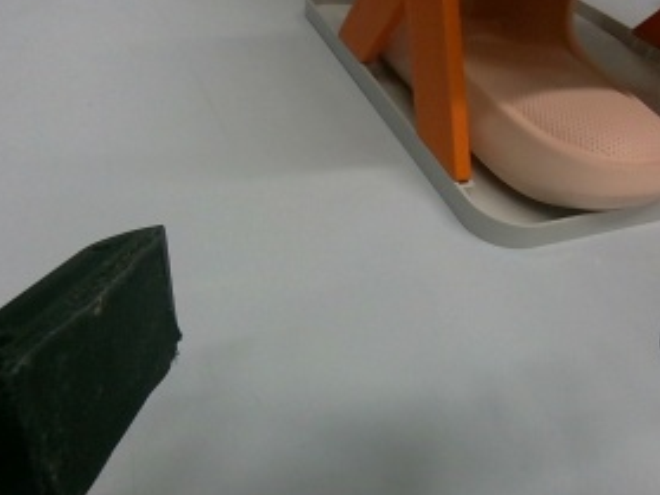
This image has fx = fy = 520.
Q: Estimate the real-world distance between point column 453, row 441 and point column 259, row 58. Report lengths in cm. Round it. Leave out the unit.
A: 24
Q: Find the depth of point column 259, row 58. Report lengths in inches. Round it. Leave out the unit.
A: 12
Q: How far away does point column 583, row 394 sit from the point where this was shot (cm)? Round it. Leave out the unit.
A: 15
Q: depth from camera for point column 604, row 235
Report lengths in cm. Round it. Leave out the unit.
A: 21
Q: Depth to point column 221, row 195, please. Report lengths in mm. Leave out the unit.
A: 206
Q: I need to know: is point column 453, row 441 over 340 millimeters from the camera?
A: Nope.
